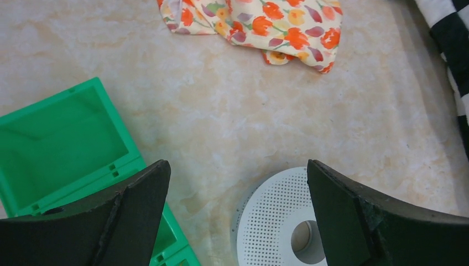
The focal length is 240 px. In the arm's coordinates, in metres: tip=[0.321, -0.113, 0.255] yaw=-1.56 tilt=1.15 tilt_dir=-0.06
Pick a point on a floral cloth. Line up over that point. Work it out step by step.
Floral cloth: at (290, 27)
Going straight down, the gripper lands at: (215, 185)
Offset right in the picture ≈ 0.113 m
Offset up in the picture ≈ 0.249 m
Picture right, in the arm's axes = (cos(yaw), sin(yaw)) = (cos(-1.56), sin(-1.56)) = (0.011, -1.000)
Picture up, in the arm's axes = (-sin(yaw), cos(yaw)) = (1.000, 0.011)
Move = offset right × picture right + offset up × picture up = 0.113 × (0.011, -1.000) + 0.249 × (1.000, 0.011) = (0.250, -0.110) m
New position = tip + move = (0.321, -0.113) + (0.250, -0.110) = (0.571, -0.223) m
Distance to move = √(0.250² + (-0.110)²) = 0.273 m
Lined up already (within 0.02 m)? 0.273 ≥ 0.02, so no
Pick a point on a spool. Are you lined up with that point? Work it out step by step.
Spool: at (276, 238)
Going straight down, the gripper lands at: (215, 185)
Offset right in the picture ≈ 0.077 m
Offset up in the picture ≈ -0.070 m
Picture right, in the arm's axes = (cos(yaw), sin(yaw)) = (cos(-1.56), sin(-1.56)) = (0.011, -1.000)
Picture up, in the arm's axes = (-sin(yaw), cos(yaw)) = (1.000, 0.011)
Move = offset right × picture right + offset up × picture up = 0.077 × (0.011, -1.000) + (-0.070) × (1.000, 0.011) = (-0.069, -0.078) m
New position = tip + move = (0.321, -0.113) + (-0.069, -0.078) = (0.252, -0.191) m
Distance to move = √((-0.069)² + (-0.078)²) = 0.104 m
Lined up (within 0.02 m)? 0.104 ≥ 0.02, so no
